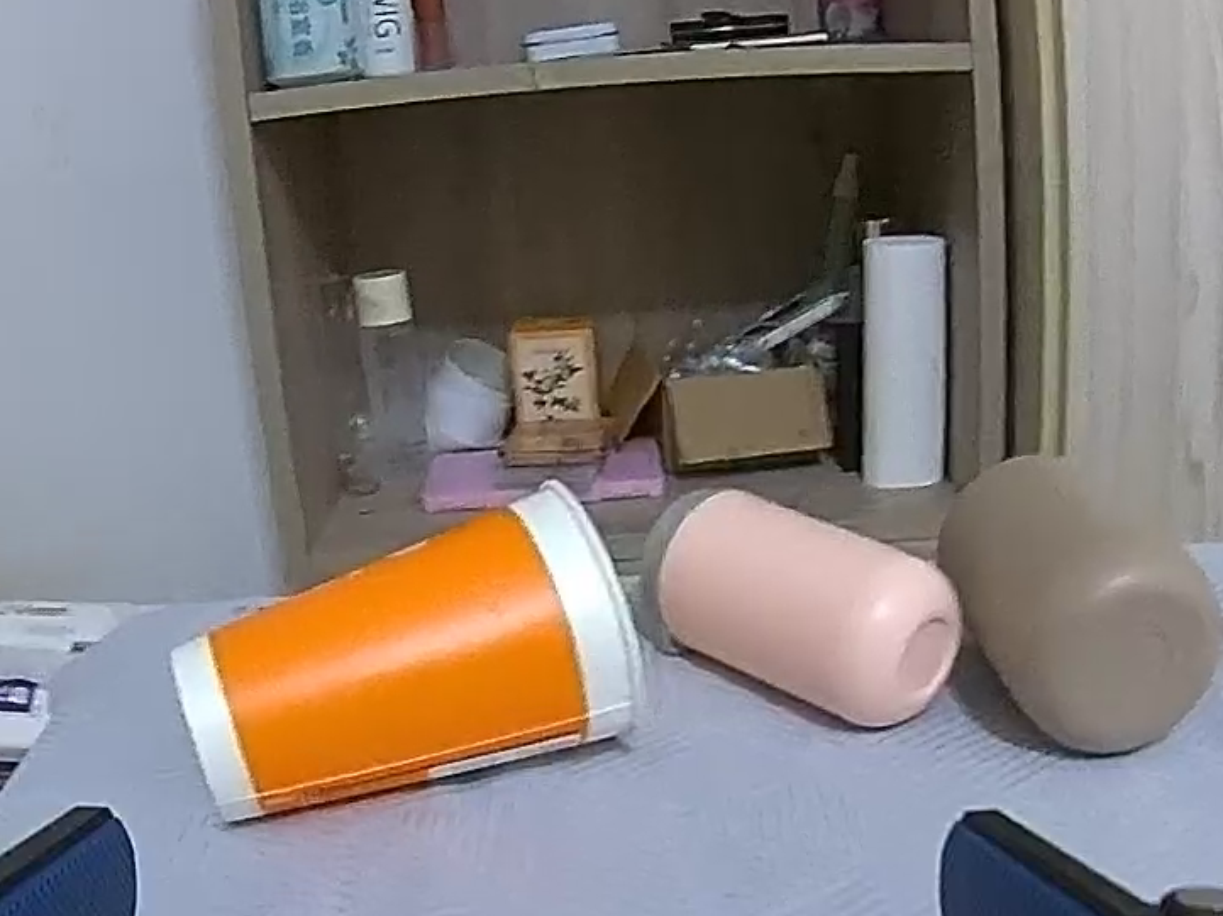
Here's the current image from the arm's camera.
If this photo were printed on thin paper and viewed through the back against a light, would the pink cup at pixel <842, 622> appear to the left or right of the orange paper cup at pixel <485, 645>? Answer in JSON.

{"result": "left"}

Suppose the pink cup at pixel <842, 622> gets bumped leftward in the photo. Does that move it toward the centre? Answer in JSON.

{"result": "yes"}

